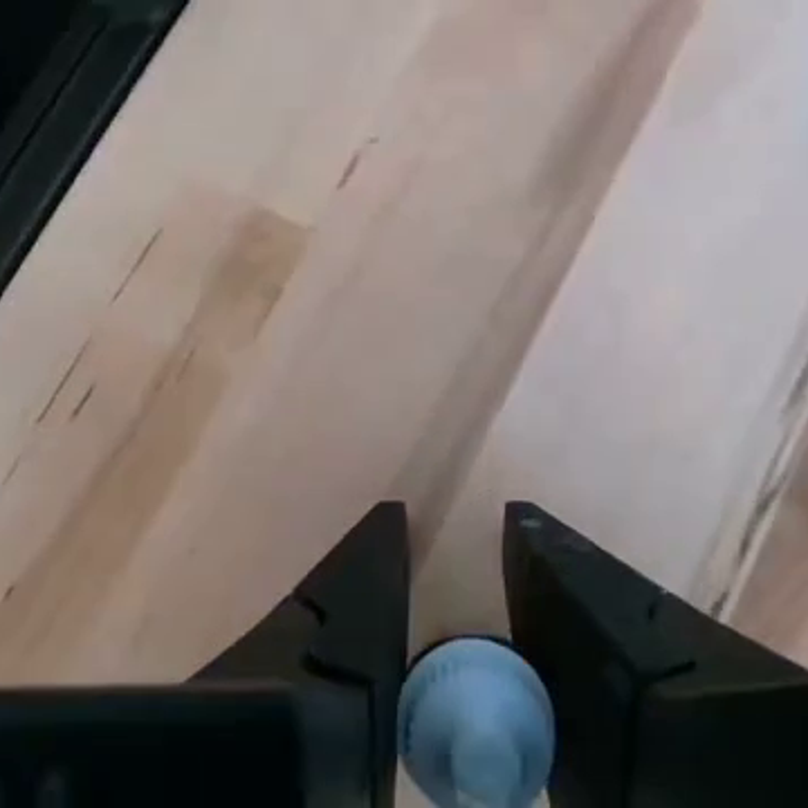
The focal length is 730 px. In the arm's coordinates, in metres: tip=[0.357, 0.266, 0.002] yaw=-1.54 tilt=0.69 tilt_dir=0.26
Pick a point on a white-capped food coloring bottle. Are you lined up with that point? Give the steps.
White-capped food coloring bottle: at (474, 717)
Spot straight below the gripper: (467, 534)
Error right in the picture ≈ 0.003 m
Error up in the picture ≈ -0.023 m
Picture right, in the arm's axes = (cos(yaw), sin(yaw)) = (cos(-1.54), sin(-1.54)) = (0.031, -1.000)
Picture up, in the arm's axes = (-sin(yaw), cos(yaw)) = (1.000, 0.031)
Move = error right × picture right + error up × picture up = 0.003 × (0.031, -1.000) + (-0.023) × (1.000, 0.031) = (-0.023, -0.004) m
Goal = tip + move = (0.357, 0.266) + (-0.023, -0.004) = (0.334, 0.262) m
Length of the move = √((-0.023)² + (-0.004)²) = 0.023 m
Lined up (within 0.02 m)? 0.023 ≥ 0.02, so no
